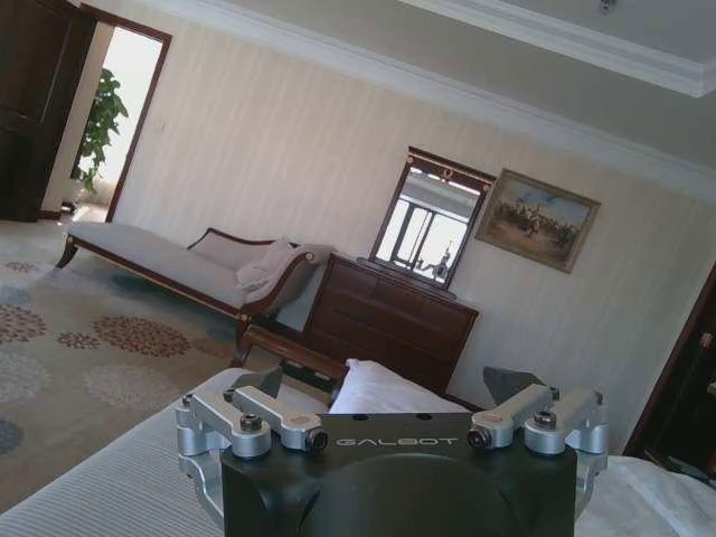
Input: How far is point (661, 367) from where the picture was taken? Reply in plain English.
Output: 348 centimetres or so.
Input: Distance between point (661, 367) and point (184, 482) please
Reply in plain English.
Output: Close to 375 centimetres.
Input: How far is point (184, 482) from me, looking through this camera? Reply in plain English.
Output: Close to 101 centimetres.
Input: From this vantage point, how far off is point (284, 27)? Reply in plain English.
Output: Around 366 centimetres.
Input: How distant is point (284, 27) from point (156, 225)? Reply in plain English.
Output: Around 205 centimetres, point to point.
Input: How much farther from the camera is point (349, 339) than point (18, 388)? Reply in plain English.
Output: Close to 148 centimetres.
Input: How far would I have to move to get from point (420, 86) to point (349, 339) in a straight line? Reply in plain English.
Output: It's about 212 centimetres.
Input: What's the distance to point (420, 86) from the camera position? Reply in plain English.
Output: It's about 359 centimetres away.
